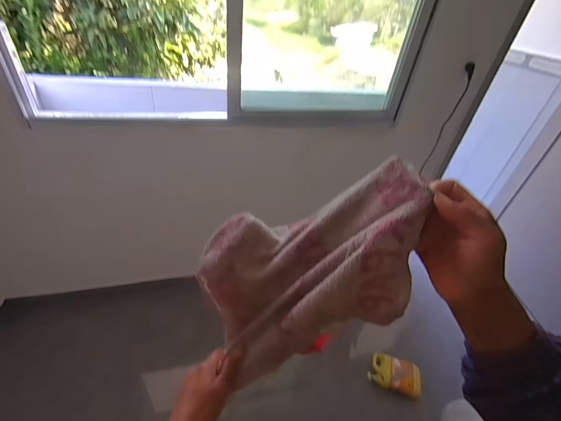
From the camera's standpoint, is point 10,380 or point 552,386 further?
point 10,380

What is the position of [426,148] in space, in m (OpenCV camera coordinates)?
(0.707, -0.297, 1.428)

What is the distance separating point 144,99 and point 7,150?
1154 millimetres

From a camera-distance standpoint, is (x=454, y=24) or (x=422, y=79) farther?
(x=454, y=24)

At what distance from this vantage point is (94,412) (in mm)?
1247

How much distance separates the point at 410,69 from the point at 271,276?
1.22 m

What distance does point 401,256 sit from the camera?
0.29 meters

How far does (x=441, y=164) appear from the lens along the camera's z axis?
4.977 feet

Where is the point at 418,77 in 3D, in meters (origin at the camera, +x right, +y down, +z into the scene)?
(0.574, -0.549, 1.236)

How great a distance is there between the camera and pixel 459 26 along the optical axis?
1349 mm

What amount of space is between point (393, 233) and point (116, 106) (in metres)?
2.36

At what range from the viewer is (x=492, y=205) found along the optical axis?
7.560 feet

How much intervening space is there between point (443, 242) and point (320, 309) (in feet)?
0.49

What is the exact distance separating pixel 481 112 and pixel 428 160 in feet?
4.12

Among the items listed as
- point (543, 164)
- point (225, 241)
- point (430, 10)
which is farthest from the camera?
point (543, 164)

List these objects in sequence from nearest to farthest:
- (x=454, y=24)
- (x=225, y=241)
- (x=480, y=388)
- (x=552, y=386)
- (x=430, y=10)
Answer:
(x=552, y=386) < (x=480, y=388) < (x=225, y=241) < (x=430, y=10) < (x=454, y=24)

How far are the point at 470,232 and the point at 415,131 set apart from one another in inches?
50.00

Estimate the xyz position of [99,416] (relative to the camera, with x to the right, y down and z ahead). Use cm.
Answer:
(-79.8, 91.1, 125.1)

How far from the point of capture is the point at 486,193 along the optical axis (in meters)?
2.31

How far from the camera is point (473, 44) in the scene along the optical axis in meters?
1.31

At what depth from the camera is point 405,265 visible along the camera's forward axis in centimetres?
28.9

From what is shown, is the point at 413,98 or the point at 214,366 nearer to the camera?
the point at 214,366

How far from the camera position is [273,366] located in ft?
1.33
